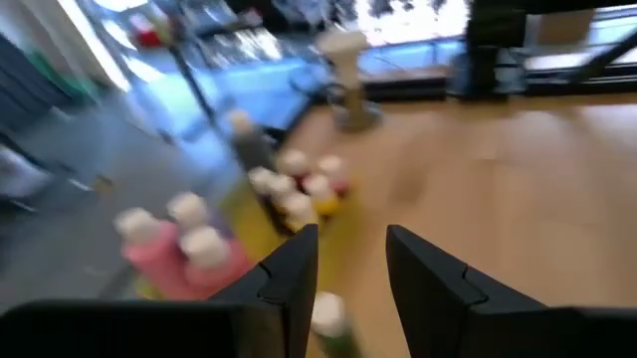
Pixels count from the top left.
Trimming the picture strip by strip from its bottom, does the tall grey squeeze bottle seen at (253, 149) survive longer than the white cap seen at (328, 312)?
Answer:
yes
If this photo were flipped upside down, would the tall grey squeeze bottle seen at (253, 149) appear below the white cap seen at (328, 312)?
Answer:
yes
